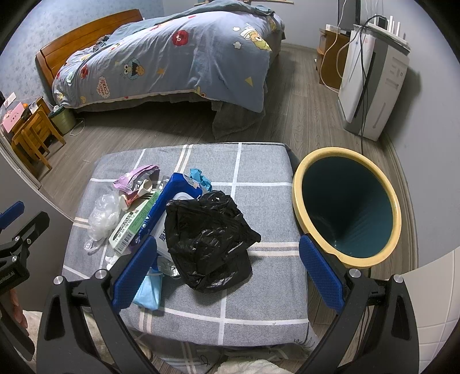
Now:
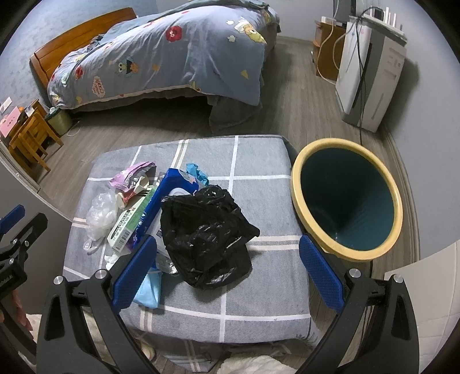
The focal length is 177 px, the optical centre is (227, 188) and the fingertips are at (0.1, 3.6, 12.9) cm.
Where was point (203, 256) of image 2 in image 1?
[205, 260]
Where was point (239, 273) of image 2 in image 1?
[239, 278]
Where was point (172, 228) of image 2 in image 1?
[176, 232]
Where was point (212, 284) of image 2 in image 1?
[212, 288]
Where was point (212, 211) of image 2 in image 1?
[215, 216]
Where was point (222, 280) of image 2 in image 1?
[223, 284]
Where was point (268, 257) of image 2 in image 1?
[268, 263]
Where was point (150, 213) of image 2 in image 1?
[154, 216]
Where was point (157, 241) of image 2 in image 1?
[159, 243]
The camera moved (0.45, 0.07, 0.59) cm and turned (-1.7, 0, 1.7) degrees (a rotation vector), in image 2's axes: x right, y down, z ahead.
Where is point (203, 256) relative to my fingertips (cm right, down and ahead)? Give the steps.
Same point in image 1: (205, 260)
Lens distortion: small
Without the rotation = (205, 260) rotated by (1.7, 0, -1.7) degrees = (207, 255)
Shift in x = 207 - 203 = 4 px, too small to triangulate
Depth by eye ≈ 21.0 cm
Right of the camera ≈ -3.0 cm
Down from the camera ≈ 8.6 cm
From the fingertips = (right, down, depth) - fingertips = (-3.0, 8.6, 21.0) - (0.1, 3.6, 12.9) = (-3.1, 5.0, 8.1) cm
Between the fingers? no
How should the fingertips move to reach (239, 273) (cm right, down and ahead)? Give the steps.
Same point in image 1: (239, 278)
Lens distortion: small
Without the rotation = (239, 278) rotated by (1.7, 0, -1.7) degrees = (241, 271)
Shift in x = 241 - 239 = 2 px, too small to triangulate
Depth by eye ≈ 23.0 cm
Right of the camera ≈ 1.7 cm
Down from the camera ≈ 12.1 cm
From the fingertips = (right, down, depth) - fingertips = (1.7, 12.1, 23.0) - (0.1, 3.6, 12.9) = (1.6, 8.5, 10.1) cm
Between the fingers? no
